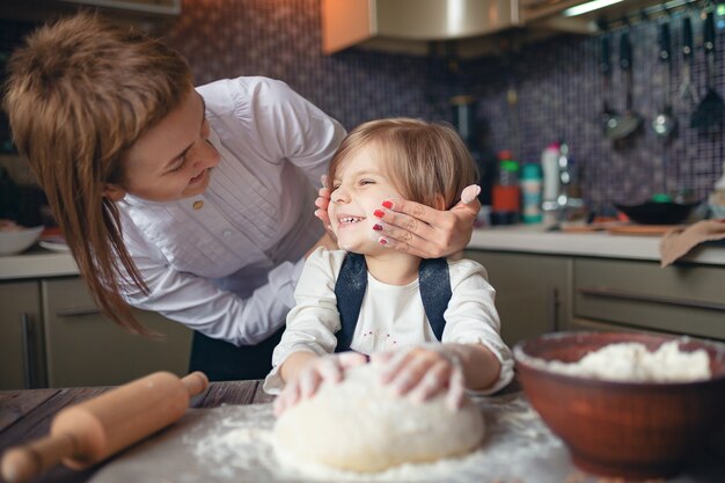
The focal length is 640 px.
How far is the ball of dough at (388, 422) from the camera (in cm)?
58.3
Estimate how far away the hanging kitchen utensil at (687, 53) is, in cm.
206.1
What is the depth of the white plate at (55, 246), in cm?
182.6
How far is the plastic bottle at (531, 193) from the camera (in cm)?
250.2
